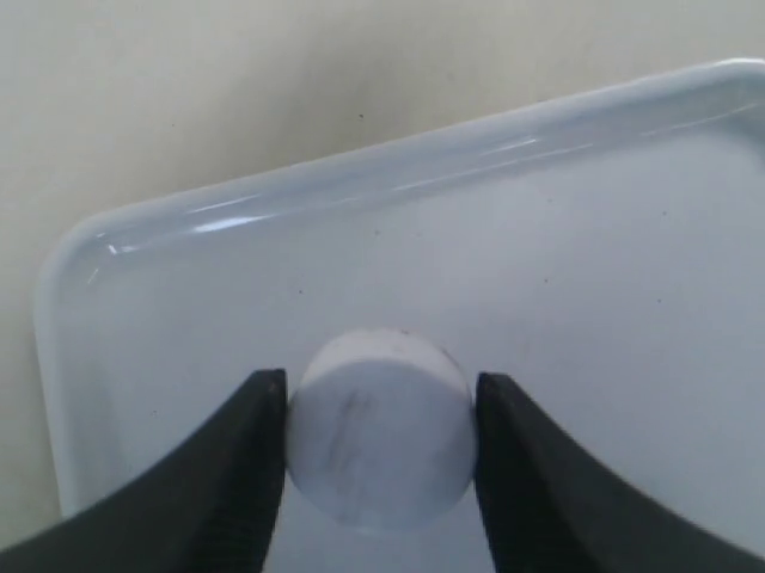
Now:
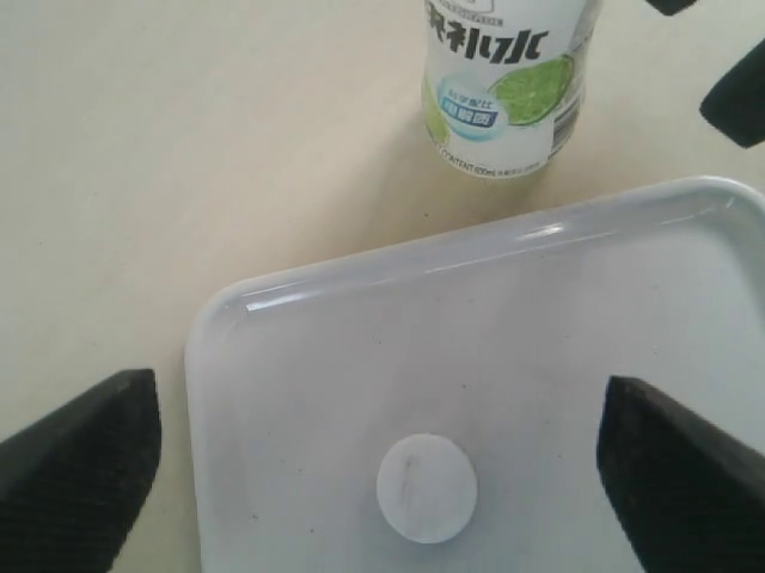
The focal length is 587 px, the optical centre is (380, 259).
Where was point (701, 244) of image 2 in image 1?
[725, 155]
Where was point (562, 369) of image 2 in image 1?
[538, 324]
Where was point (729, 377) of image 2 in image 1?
[749, 332]
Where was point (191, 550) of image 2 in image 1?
hidden
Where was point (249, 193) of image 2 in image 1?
[112, 83]
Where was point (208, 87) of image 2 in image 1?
out of view
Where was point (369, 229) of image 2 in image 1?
[284, 136]
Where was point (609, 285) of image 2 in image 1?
[602, 213]
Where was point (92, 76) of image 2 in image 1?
out of view
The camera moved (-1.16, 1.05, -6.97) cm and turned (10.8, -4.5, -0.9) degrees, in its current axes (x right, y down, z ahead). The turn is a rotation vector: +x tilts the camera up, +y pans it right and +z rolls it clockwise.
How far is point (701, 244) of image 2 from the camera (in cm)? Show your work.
Same point in image 1: (725, 155)
Lens distortion: small
Without the rotation = (725, 155) rotated by (-10.8, 4.5, 0.9) degrees = (785, 270)
Disparity in x = 785 - 701 = 84 px
Pixels from centre = 785 - 380 = 405 px
Depth = (focal length * move right - pixels from centre * move ahead) / disparity = (587 * (-1.16) - 405 * (-6.97)) / 84 = (-680.92 - (-2822.85)) / 84 = 2141.93 / 84 = 25.5 cm
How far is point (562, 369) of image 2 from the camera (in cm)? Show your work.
Same point in image 1: (538, 324)
Lens distortion: small
Without the rotation = (538, 324) rotated by (-10.8, 4.5, 0.9) degrees = (594, 446)
Disparity in y = 446 - 369 = 77 px
Pixels from centre = 446 - 259 = 187 px
Depth = (focal length * move down - pixels from centre * move ahead) / disparity = (587 * 1.05 - 187 * (-6.97)) / 77 = (616.35 - (-1303.39)) / 77 = 1919.74 / 77 = 24.9 cm
